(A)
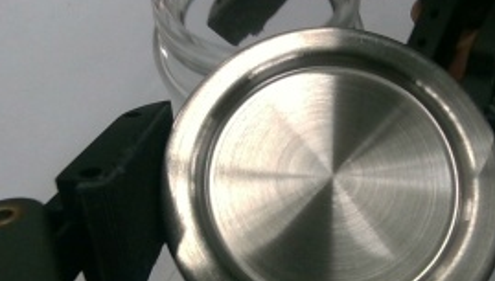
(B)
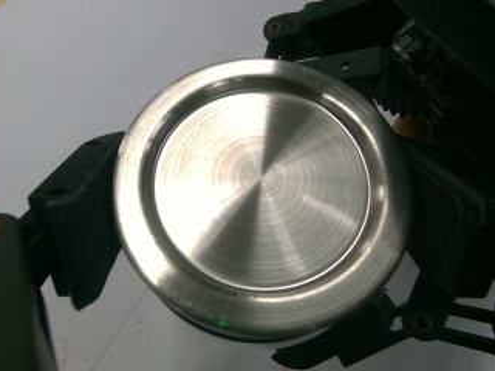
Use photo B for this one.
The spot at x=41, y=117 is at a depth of 26.8 cm.
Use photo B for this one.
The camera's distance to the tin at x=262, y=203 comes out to 8.2 cm.
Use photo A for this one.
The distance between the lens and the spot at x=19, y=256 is 6.6 cm.
